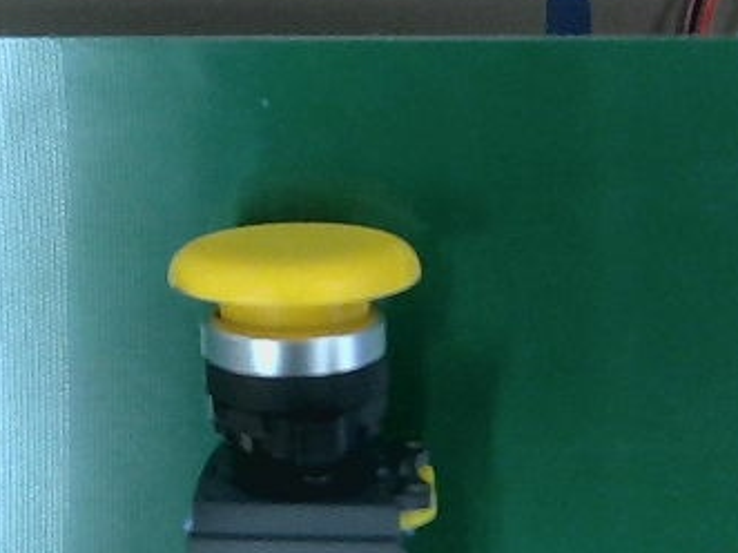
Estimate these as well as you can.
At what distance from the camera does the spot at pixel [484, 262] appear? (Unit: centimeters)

Roughly 18.4 centimeters from the viewpoint.

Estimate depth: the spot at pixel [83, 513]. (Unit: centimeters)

Approximately 19.3 centimeters.

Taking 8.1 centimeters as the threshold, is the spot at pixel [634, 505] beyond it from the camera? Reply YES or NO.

YES.

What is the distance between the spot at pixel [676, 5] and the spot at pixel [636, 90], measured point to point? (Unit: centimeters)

About 7.8 centimeters apart.

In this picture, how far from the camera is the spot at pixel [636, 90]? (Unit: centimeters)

17.8 centimeters or so.

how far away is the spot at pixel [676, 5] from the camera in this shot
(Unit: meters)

The camera is 0.245 meters from the spot at pixel [676, 5].

